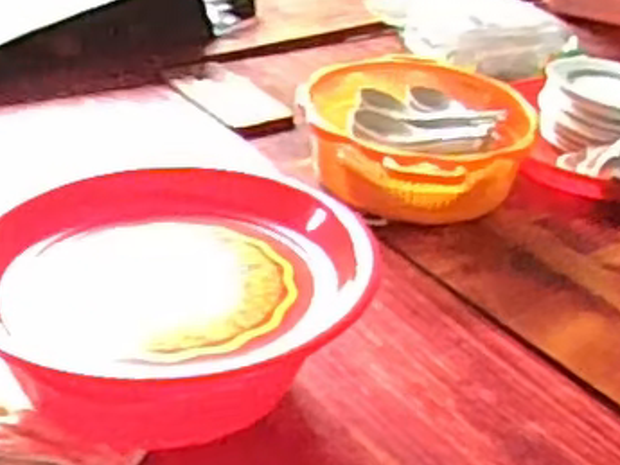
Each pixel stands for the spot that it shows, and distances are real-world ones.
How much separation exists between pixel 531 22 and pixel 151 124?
0.47 meters

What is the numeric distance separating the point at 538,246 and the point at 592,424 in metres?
0.23

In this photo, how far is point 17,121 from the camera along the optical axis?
1054mm

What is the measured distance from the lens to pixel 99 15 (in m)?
1.17

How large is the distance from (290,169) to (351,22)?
14.53 inches

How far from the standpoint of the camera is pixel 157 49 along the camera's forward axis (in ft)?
3.92

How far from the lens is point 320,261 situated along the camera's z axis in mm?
685

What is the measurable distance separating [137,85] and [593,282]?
0.52 m

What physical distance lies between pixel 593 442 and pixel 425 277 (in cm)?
21.2

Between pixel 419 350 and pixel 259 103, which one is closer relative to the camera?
pixel 419 350

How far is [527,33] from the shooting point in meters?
1.24

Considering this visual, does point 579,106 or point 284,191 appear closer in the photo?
point 284,191

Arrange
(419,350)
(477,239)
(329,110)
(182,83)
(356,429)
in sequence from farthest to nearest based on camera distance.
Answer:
(182,83) > (329,110) > (477,239) > (419,350) > (356,429)

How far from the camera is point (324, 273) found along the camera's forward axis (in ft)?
2.23

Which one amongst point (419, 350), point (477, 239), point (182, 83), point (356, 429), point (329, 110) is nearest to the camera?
point (356, 429)

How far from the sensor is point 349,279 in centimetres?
67.3

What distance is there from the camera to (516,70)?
1232mm

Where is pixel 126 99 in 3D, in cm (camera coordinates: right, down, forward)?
(-18.5, -13.5, 110.1)

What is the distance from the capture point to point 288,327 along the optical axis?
655 mm

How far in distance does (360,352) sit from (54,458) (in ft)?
0.78

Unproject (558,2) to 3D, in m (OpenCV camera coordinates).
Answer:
(0.335, -0.312, 1.410)

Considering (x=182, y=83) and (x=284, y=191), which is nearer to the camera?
(x=284, y=191)

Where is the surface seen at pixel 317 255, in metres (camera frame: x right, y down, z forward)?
(0.005, 0.015, 0.688)
